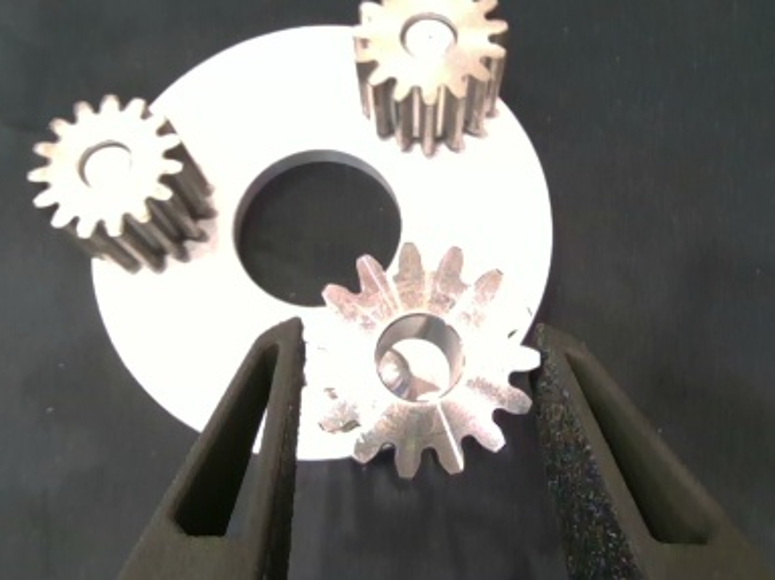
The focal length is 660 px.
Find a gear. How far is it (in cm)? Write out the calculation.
Pixel: (126, 190)
Edges: (77, 242), (171, 128)
Size in the image = sqrt((171 - 77)^2 + (242 - 128)^2) = 148 px
Real size: about 3.9 cm
Depth = focal length * real size / size in the image = 660 * 3.9 / 148 = 17.4 cm
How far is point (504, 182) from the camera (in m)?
0.194
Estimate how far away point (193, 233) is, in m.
0.190
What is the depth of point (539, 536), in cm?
18.3
